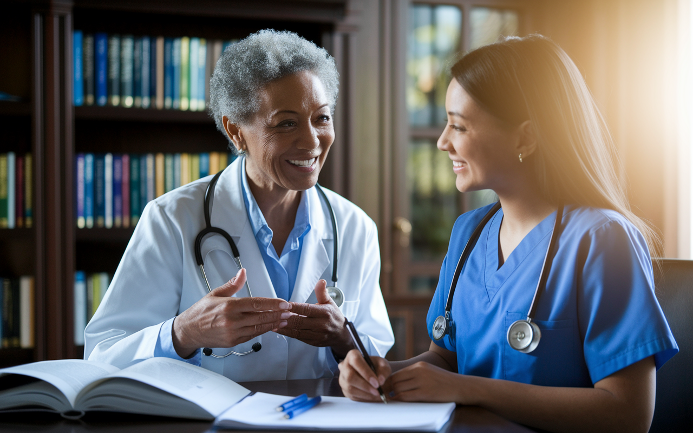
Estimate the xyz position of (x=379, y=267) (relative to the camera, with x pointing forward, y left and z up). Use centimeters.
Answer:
(163, -10, -16)

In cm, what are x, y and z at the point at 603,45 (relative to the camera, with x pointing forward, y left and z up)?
(264, -128, 85)

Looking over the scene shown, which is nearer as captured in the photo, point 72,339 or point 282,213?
point 282,213

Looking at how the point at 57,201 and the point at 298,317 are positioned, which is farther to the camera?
the point at 57,201

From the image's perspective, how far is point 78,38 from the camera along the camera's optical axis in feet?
7.19

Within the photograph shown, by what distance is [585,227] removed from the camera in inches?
39.8

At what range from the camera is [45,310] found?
215 cm

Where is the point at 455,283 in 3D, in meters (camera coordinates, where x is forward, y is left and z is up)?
(1.22, -0.25, -0.16)

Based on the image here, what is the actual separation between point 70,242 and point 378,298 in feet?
4.45

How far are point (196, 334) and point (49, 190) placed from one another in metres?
1.38

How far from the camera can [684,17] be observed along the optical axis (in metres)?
2.43

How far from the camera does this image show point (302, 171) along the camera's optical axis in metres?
1.45

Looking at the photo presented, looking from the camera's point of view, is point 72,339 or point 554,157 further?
point 72,339

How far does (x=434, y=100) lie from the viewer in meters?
2.77

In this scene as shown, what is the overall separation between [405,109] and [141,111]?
1262mm

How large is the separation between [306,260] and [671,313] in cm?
87

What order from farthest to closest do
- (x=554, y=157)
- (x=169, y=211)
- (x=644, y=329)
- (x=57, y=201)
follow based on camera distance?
(x=57, y=201) → (x=169, y=211) → (x=554, y=157) → (x=644, y=329)

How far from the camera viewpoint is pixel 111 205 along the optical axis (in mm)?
2270

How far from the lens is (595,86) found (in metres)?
2.69

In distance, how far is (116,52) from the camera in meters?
2.24

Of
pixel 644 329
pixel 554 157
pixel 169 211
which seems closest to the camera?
pixel 644 329

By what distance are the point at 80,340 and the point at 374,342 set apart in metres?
1.46

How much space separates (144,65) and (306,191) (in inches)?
45.5
